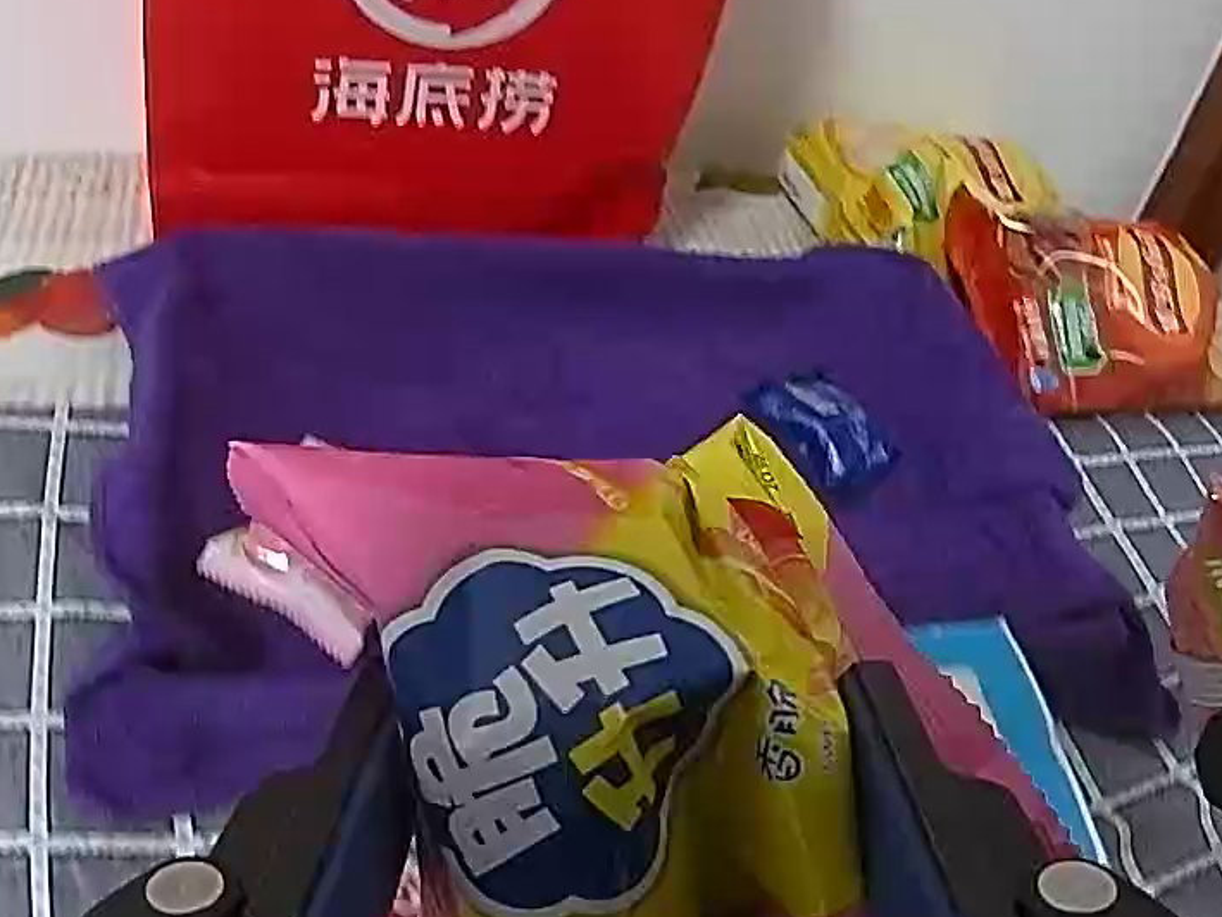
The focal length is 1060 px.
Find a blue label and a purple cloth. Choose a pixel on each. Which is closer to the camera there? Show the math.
Blue label: pixel (554, 683), depth ≈ 9.7 cm
Purple cloth: pixel (257, 333), depth ≈ 37.9 cm
Compare the depths: 9.7 < 37.9
Answer: blue label
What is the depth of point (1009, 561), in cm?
39.5
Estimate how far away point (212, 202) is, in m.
0.40
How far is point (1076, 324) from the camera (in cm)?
47.7
